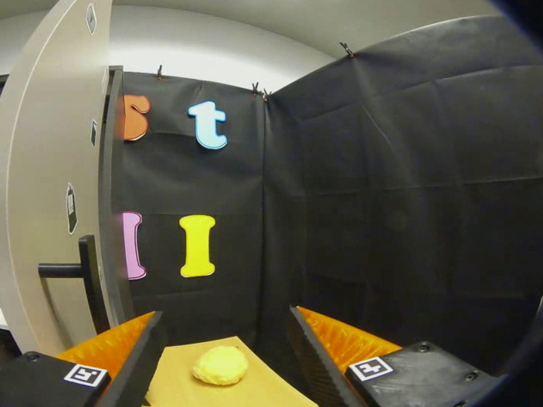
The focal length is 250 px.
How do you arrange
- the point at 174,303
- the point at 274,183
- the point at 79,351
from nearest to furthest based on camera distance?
the point at 79,351, the point at 174,303, the point at 274,183

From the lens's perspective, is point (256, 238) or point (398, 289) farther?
point (256, 238)

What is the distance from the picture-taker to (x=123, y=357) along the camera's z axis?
76 millimetres

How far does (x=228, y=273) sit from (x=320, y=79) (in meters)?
1.028

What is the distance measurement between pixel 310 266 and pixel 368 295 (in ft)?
0.915

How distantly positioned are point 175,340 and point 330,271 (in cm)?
77.6

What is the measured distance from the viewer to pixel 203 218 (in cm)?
102.4

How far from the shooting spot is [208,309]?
40.11 inches

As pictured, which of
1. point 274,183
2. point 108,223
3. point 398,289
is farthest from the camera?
point 274,183

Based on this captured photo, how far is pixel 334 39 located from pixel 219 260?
83.48 inches

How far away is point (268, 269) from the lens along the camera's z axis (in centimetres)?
113.9

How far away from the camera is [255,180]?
1169 millimetres

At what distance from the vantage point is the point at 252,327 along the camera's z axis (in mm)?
1137

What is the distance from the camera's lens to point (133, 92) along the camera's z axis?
2.812ft

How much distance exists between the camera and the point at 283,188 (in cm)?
109.8

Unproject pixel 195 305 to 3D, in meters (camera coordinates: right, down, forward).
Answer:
(-0.320, 0.519, 0.986)

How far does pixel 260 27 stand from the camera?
5.082 ft

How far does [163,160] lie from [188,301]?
2.309ft

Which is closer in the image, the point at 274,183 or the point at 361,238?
the point at 361,238

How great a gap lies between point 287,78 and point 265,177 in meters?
0.856

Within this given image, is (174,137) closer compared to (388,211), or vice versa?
(388,211)

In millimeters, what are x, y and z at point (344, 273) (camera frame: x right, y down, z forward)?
(258, 266, 798)

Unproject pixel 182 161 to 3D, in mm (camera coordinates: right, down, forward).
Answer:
(-367, -204, 980)
